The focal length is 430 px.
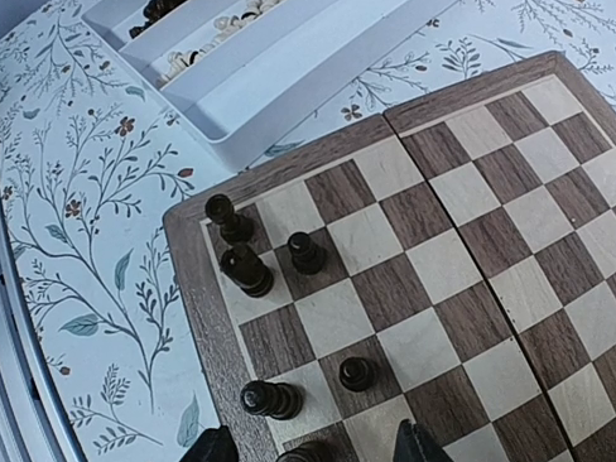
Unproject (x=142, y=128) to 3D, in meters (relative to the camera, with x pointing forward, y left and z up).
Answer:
(0.311, 0.129, 0.079)

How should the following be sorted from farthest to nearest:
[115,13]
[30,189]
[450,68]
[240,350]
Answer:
[115,13], [30,189], [450,68], [240,350]

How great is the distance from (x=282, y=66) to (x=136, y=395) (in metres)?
0.25

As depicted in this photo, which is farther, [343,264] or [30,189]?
[30,189]

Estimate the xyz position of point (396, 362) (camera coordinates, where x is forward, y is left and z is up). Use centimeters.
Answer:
(18.6, -4.0, -6.0)

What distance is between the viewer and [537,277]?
18.9 cm

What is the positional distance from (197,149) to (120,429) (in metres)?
0.19

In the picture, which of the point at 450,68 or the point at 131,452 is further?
the point at 450,68

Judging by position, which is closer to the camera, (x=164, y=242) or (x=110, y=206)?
(x=164, y=242)

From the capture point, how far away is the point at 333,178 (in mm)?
231

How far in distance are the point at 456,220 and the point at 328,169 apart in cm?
7.4

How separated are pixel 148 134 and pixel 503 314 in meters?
0.27

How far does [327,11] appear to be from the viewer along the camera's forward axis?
1.073 ft

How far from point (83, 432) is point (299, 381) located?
14.6cm

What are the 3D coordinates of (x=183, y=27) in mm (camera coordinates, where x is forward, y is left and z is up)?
(336, 108, 177)

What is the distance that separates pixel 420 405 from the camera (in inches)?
6.93

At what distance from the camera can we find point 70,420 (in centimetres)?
22.3

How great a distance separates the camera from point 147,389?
0.23 metres

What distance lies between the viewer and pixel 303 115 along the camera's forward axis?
0.28m

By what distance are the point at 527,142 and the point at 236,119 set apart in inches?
7.52

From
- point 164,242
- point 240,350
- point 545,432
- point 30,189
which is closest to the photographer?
point 545,432

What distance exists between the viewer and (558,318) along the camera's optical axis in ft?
0.59

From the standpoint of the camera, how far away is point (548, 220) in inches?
7.88
